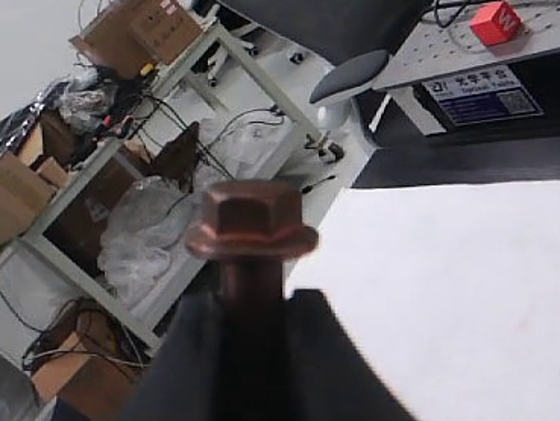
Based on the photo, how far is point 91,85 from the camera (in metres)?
1.502

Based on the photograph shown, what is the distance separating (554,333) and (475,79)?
246mm

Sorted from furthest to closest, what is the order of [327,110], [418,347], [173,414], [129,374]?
[129,374] → [327,110] → [418,347] → [173,414]

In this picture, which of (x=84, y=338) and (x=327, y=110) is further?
(x=84, y=338)

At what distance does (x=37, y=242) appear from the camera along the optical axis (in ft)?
4.834

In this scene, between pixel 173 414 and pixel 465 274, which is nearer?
pixel 173 414

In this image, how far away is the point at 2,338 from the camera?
1651 millimetres

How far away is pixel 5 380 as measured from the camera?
188.6 cm

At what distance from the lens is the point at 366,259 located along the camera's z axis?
64.3 cm

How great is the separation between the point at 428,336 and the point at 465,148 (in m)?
0.200

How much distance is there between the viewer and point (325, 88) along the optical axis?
1.029 meters

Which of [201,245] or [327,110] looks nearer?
[201,245]

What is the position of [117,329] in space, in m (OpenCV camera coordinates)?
(-0.329, 0.238, 1.529)

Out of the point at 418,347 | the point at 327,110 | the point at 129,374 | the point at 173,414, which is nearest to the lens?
the point at 173,414

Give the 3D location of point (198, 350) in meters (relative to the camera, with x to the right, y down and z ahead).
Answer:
(-0.011, 0.019, 0.102)

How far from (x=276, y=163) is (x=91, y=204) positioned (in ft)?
1.379

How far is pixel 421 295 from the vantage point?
0.570 m

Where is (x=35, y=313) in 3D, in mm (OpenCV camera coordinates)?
(-531, 223, 1631)

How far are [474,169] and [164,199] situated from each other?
3.454 ft

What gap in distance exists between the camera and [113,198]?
5.425ft

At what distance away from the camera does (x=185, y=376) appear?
96 mm

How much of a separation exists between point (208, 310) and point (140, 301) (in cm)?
142.5

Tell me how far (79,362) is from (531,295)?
1100mm
